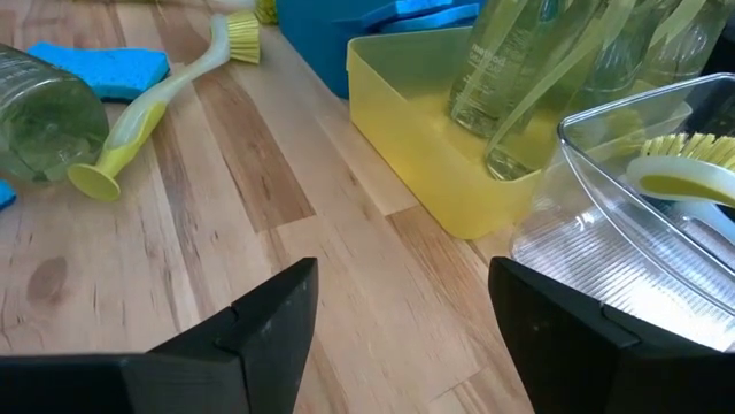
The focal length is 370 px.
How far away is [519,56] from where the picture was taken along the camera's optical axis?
0.298 meters

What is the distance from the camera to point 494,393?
19.8 cm

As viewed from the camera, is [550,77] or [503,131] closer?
[550,77]

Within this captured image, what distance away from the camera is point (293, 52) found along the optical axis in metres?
0.414

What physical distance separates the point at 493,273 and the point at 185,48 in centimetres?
40.7

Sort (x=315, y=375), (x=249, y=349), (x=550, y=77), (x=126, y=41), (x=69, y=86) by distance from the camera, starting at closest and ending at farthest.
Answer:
1. (x=249, y=349)
2. (x=315, y=375)
3. (x=69, y=86)
4. (x=550, y=77)
5. (x=126, y=41)

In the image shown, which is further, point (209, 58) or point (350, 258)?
point (209, 58)

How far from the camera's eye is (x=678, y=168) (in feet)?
0.782

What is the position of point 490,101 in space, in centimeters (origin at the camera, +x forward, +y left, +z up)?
(33.5, -10.5, 9.4)

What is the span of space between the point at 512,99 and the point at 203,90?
0.275m

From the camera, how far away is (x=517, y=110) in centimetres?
29.5

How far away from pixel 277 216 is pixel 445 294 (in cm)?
12.3

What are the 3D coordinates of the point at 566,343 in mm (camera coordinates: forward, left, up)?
(71, -37, -26)

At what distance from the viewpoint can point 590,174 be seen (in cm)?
17.6

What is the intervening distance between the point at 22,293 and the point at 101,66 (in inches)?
8.17

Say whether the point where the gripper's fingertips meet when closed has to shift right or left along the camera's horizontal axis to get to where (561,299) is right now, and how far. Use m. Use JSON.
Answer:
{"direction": "right", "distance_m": 0.028}

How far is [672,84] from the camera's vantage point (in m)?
0.258

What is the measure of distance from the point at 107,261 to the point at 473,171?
0.220 m

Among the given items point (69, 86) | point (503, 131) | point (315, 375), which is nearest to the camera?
point (315, 375)

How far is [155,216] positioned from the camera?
24.0 cm

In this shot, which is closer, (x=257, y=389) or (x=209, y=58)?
(x=257, y=389)

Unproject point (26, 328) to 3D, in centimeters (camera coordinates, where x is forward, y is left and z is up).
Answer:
(18.4, 17.3, -6.1)

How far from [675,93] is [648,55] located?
0.050 m

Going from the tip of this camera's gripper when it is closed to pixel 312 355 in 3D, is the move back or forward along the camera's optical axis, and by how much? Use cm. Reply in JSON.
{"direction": "forward", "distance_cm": 8.7}

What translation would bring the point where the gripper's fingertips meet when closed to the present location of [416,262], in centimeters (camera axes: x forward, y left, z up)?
(13.9, -1.7, -1.9)

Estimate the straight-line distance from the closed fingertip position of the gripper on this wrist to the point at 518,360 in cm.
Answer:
3.7

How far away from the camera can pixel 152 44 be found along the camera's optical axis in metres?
0.382
